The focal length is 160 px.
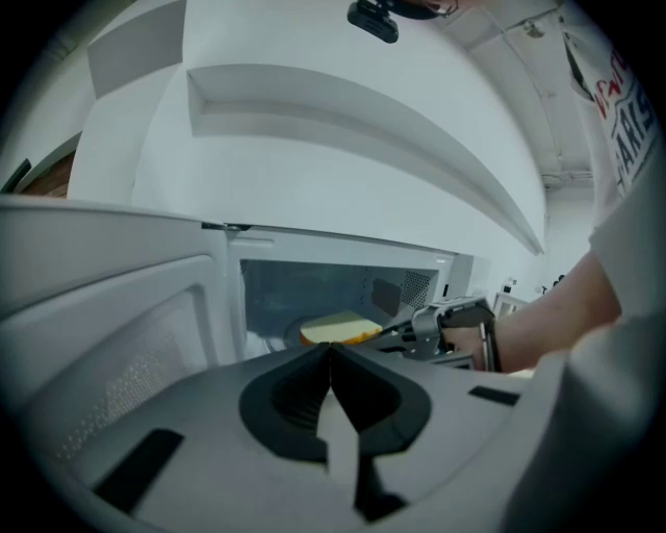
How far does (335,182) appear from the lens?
0.476 m

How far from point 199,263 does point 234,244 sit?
5.3cm

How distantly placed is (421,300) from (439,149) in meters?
0.707

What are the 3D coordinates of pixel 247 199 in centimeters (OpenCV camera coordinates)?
(-25.1, -20.0, 40.7)

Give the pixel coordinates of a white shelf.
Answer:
(364,113)

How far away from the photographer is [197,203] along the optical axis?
36.1 centimetres

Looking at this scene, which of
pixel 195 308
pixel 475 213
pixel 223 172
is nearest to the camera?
pixel 195 308

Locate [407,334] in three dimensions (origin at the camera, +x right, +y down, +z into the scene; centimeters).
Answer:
(9.3, 8.4, 17.6)

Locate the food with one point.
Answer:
(338, 329)

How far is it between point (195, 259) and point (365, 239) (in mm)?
154

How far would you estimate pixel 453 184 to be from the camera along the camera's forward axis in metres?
0.641

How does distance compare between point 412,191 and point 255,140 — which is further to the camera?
point 412,191

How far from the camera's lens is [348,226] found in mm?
516

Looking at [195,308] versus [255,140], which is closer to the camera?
[195,308]

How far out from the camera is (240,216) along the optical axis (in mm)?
410

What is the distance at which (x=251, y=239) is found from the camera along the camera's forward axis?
0.442ft

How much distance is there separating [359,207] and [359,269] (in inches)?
8.59

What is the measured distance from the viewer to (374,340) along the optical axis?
0.198 m

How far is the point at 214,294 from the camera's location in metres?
0.107
